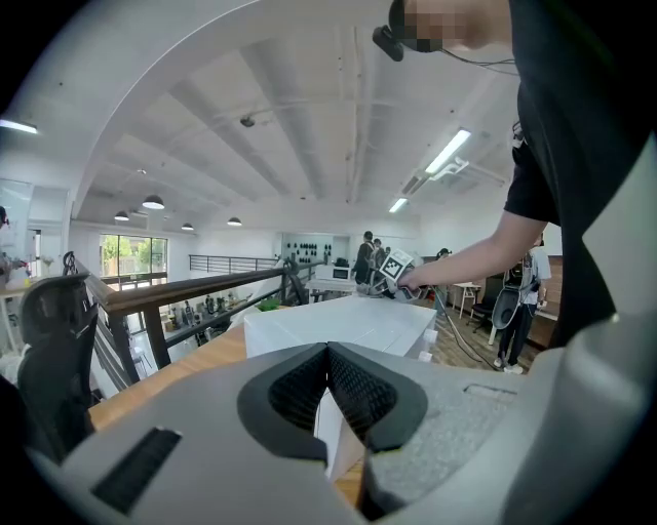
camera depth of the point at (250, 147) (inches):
120.7
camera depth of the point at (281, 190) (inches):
218.4
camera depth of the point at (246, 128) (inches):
96.0
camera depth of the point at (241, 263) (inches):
256.7
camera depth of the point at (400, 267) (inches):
17.7
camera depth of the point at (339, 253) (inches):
246.0
